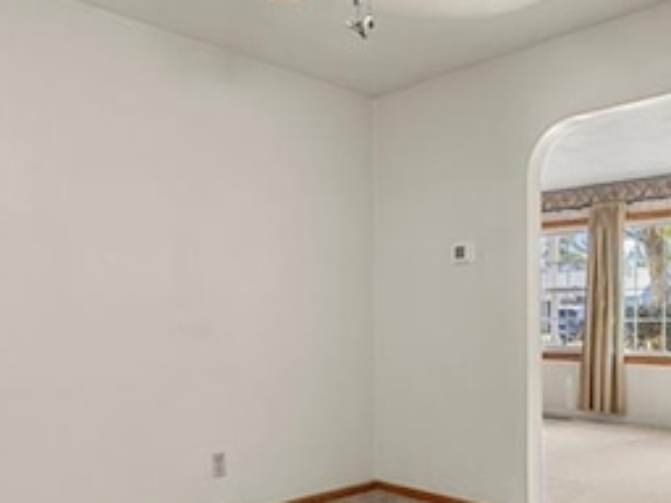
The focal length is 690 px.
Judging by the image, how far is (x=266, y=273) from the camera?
392cm

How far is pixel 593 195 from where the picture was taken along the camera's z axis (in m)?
7.53

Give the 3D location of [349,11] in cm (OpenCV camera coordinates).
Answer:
(7, -112, 335)

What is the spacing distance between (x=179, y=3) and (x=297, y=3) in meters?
0.54

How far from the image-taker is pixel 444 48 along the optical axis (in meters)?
3.80

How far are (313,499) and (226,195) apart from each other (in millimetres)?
1856

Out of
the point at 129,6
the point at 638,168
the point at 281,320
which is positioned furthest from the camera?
the point at 638,168

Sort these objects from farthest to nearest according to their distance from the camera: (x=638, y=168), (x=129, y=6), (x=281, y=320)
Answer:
(x=638, y=168) → (x=281, y=320) → (x=129, y=6)

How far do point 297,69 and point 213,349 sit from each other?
1.72 meters

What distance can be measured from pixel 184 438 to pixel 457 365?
1.61 metres

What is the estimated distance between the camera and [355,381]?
172 inches

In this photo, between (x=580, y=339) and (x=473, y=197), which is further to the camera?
(x=580, y=339)

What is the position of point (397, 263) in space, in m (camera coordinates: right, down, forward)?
(0.40, 0.09, 4.42)

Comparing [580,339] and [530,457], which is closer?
[530,457]

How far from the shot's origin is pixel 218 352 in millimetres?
3652

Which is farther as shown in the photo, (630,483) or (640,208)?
(640,208)

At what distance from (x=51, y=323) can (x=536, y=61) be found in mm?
2786

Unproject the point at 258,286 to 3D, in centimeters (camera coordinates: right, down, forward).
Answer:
(-43, 21, 388)

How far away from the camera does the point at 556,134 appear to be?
12.3 feet

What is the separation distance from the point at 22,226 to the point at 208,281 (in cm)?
96

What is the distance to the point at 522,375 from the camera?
3698mm

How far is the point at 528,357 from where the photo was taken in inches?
146

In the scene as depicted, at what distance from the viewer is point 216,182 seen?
12.2ft
